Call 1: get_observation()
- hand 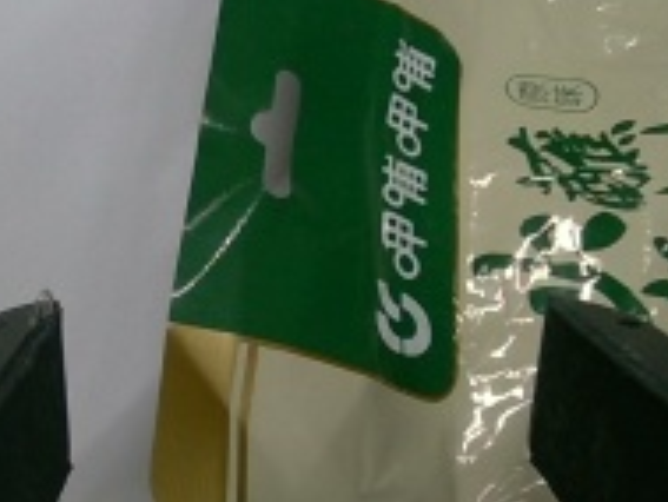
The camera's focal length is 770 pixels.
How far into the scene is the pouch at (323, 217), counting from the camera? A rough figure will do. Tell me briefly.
Approximately 0.12 meters.
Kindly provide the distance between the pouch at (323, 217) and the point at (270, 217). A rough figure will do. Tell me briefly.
Around 0.01 meters.
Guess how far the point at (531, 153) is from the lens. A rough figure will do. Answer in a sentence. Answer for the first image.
It's roughly 0.15 meters from the lens.
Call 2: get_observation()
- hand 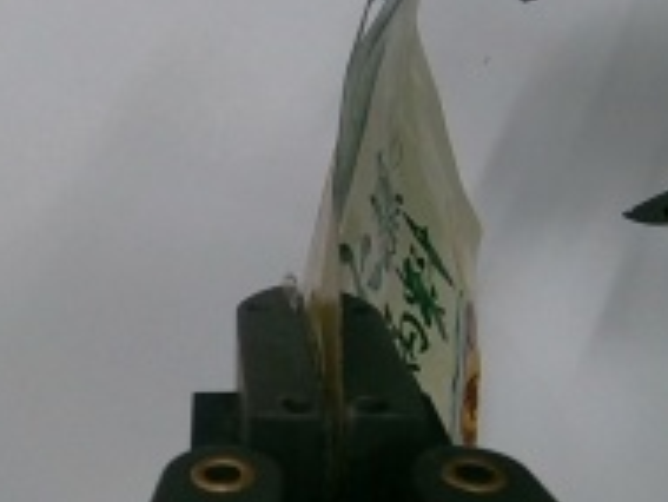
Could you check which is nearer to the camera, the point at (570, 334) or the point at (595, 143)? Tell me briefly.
Should be the point at (570, 334).
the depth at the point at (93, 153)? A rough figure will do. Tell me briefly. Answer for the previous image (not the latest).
Close to 0.15 meters.
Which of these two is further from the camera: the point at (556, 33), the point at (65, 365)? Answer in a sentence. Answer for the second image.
The point at (556, 33) is more distant.
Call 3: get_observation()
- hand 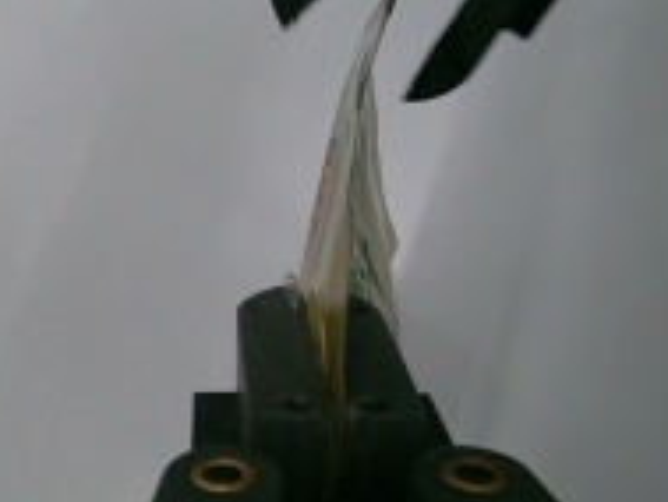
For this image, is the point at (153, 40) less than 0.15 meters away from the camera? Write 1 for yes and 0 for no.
0
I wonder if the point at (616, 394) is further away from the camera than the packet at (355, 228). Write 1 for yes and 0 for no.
1
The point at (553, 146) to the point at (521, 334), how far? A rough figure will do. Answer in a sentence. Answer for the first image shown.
They're about 0.04 meters apart.
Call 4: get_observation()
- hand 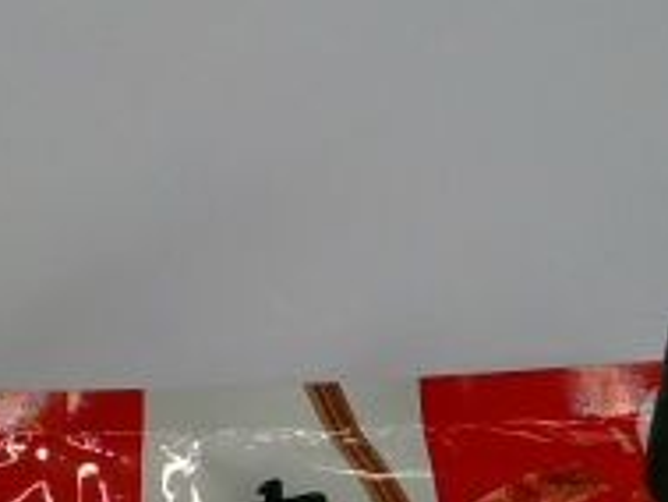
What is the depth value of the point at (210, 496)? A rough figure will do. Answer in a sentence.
It's about 0.15 meters away.
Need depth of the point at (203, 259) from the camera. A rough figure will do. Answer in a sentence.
It's 0.20 meters away.
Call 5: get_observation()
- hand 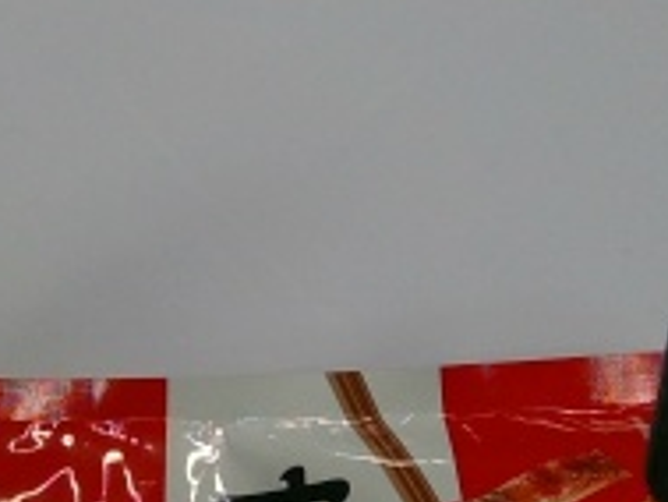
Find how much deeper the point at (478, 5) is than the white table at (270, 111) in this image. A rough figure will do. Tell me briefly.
0.04 meters behind.
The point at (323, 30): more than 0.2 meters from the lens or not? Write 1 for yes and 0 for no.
1
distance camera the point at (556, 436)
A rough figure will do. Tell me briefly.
Depth: 0.15 meters.
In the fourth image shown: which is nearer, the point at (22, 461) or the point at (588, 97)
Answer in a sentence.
It looks like the point at (22, 461) is nearer.
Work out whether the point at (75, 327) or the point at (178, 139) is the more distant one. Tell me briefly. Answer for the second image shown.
Probably the point at (178, 139).
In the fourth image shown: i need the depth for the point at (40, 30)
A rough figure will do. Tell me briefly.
About 0.26 meters from the camera.
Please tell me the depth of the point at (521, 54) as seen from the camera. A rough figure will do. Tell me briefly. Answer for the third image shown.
0.32 meters from the camera.
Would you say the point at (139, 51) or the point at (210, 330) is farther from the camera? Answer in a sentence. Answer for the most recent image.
I think the point at (139, 51).
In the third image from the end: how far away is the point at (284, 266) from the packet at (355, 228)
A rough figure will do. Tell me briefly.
~0.15 meters
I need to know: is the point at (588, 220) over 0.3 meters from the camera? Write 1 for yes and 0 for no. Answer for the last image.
0
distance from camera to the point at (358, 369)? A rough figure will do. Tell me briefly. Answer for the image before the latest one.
0.18 meters, roughly.
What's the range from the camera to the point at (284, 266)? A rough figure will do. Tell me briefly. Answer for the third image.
Roughly 0.28 meters from the viewpoint.
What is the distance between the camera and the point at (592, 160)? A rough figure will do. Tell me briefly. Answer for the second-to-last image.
Approximately 0.23 meters.
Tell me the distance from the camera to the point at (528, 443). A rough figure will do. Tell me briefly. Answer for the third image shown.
0.25 meters from the camera.
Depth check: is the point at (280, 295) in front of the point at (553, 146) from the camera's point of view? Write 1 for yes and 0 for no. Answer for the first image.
1
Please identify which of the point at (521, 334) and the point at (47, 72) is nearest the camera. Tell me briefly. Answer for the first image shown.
Should be the point at (521, 334).
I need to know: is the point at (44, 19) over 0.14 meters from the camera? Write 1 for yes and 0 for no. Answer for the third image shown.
1
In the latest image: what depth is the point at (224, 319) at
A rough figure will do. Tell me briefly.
0.19 meters from the camera.
